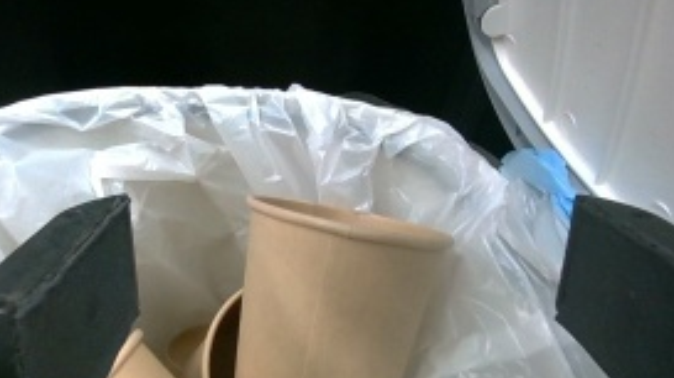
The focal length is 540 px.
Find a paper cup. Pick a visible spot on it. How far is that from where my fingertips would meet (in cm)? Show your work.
Where the fingertips would meet: at (344, 218), depth ≈ 11.2 cm
Paper cup: at (344, 268), depth ≈ 15.6 cm
Ahead = object depth - fingertip depth = 15.6 - 11.2 = 4.4 cm
Right of the fingertips ≈ 0.3 cm
Down from the fingertips ≈ 1.7 cm
Distance = sqrt(ahead^2 + right^2 + down^2) = sqrt(4.4^2 + 0.3^2 + 1.7^2) = 4.7 cm
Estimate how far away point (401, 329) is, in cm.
16.8
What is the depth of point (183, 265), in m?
0.25
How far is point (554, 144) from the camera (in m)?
0.18
